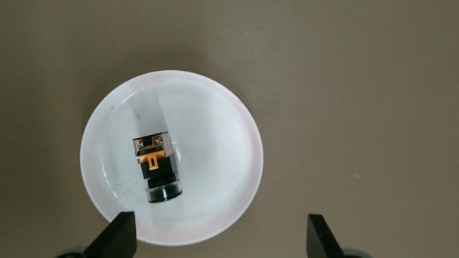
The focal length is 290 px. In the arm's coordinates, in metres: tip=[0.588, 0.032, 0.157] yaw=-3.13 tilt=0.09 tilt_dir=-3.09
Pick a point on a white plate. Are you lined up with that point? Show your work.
White plate: at (212, 128)
Where the gripper would land: (219, 154)
Error right in the image ~ -0.007 m
Error up in the image ~ 0.028 m
Image right, in the arm's axes = (cos(yaw), sin(yaw)) = (cos(-3.13), sin(-3.13)) = (-1.000, -0.012)
Image up, in the arm's axes = (-sin(yaw), cos(yaw)) = (0.012, -1.000)
Move = error right * image right + error up * image up = -0.007 * (-1.000, -0.012) + 0.028 * (0.012, -1.000) = (0.007, -0.028) m
New position = tip + move = (0.588, 0.032) + (0.007, -0.028) = (0.595, 0.004) m
Distance to move = sqrt(0.007**2 + (-0.028)**2) = 0.029 m
Lined up (within 0.02 m)? 0.029 >= 0.02, so no
